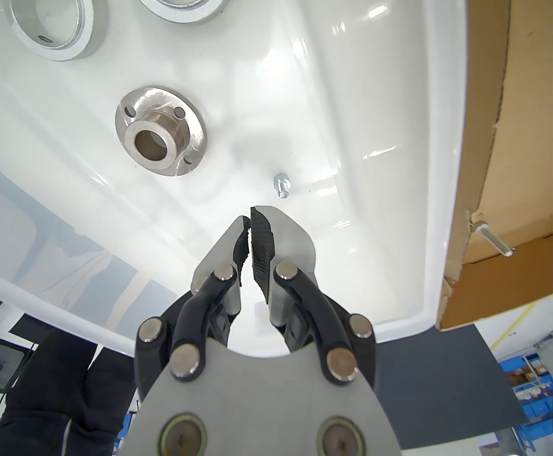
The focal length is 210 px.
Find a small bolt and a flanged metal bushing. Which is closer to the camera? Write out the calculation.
Small bolt: at (282, 185), depth: about 16.0 cm
Flanged metal bushing: at (160, 129), depth: about 12.0 cm
Depths: 12.0 < 16.0
Closer to the camera: flanged metal bushing
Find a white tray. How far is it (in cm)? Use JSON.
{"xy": [345, 86], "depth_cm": 12.3}
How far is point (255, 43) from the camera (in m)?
0.108
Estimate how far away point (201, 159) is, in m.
0.148
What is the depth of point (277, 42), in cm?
10.8
